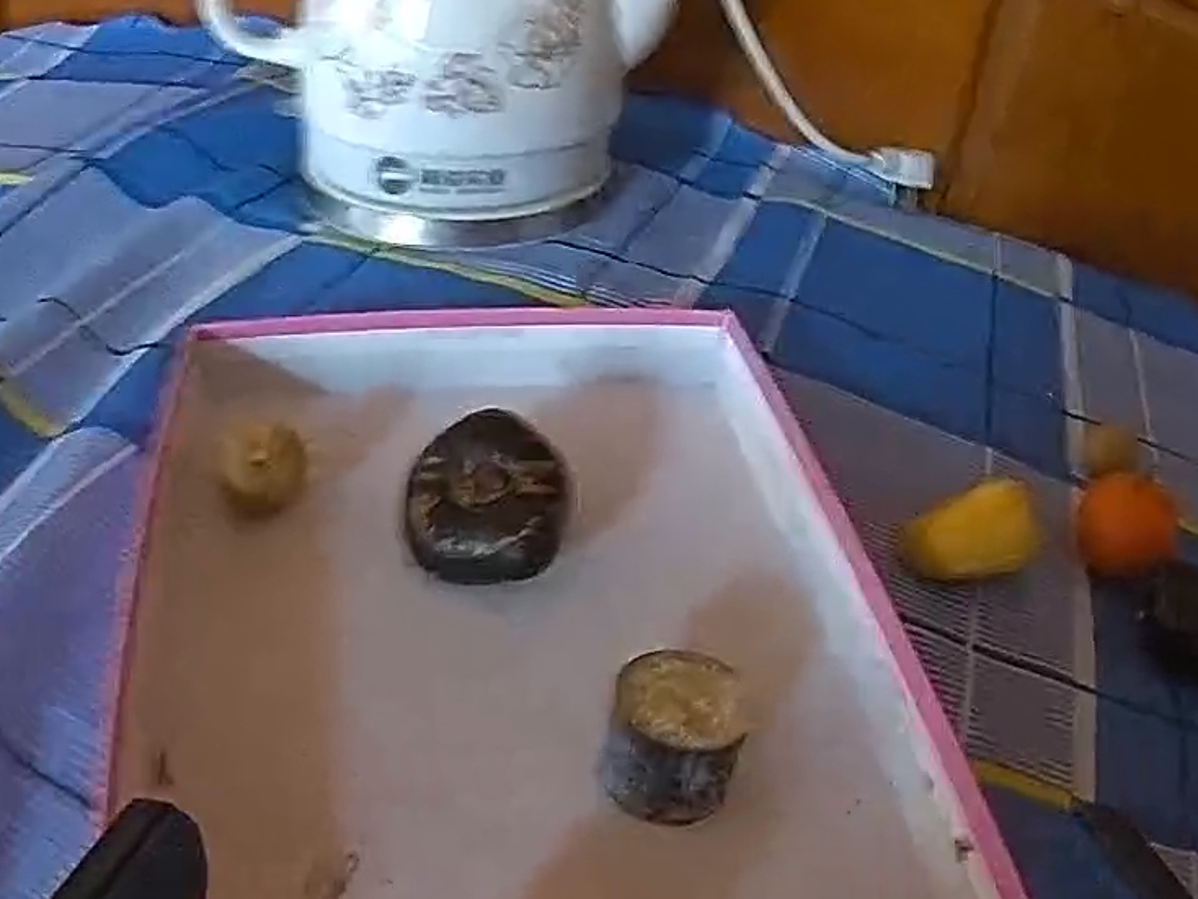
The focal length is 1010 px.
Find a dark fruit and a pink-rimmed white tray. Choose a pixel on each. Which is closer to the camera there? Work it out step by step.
Dark fruit: pixel (487, 498), depth ~ 26.7 cm
Pink-rimmed white tray: pixel (957, 780), depth ~ 21.6 cm
Compare the depths: 21.6 < 26.7
Closer to the camera: pink-rimmed white tray
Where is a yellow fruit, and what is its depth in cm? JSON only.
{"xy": [968, 527], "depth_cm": 29.7}
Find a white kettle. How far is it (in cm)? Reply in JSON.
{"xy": [467, 46], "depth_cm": 36.7}
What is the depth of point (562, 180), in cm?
42.9
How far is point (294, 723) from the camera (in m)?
0.235
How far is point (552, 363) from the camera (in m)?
0.345
